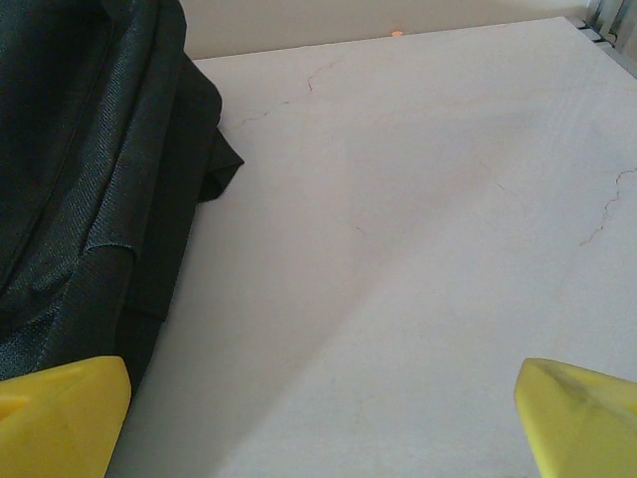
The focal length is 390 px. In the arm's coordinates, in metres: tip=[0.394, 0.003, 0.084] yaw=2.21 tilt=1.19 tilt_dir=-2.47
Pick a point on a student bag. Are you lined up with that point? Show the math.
Student bag: at (90, 159)
Going straight down, the gripper lands at: (337, 451)
Offset right in the image ≈ -0.096 m
Offset up in the image ≈ 0.094 m
Image right, in the arm's axes = (cos(yaw), sin(yaw)) = (cos(2.21), sin(2.21)) = (-0.597, 0.803)
Image up, in the arm's axes = (-sin(yaw), cos(yaw)) = (-0.803, -0.597)
Move = offset right × image right + offset up × image up = -0.096 × (-0.597, 0.803) + 0.094 × (-0.803, -0.597) = (-0.018, -0.133) m
Target = tip + move = (0.394, 0.003) + (-0.018, -0.133) = (0.376, -0.130) m
Length of the move = √((-0.018)² + (-0.133)²) = 0.134 m
Lined up (within 0.02 m)? 0.134 ≥ 0.02, so no
